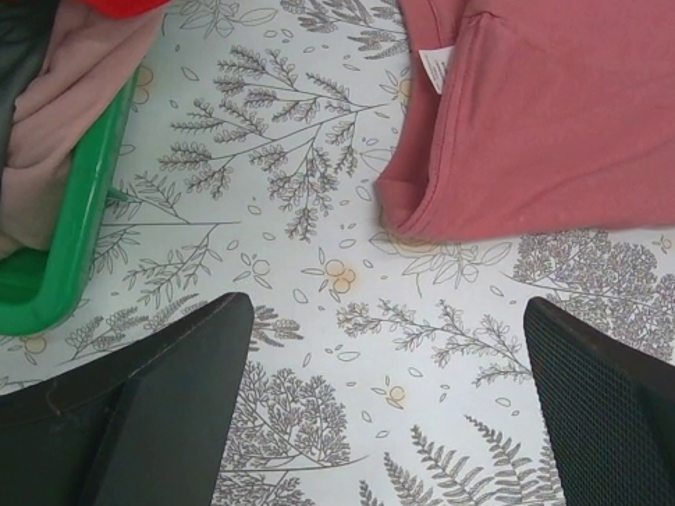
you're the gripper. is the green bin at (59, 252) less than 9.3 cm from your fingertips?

no

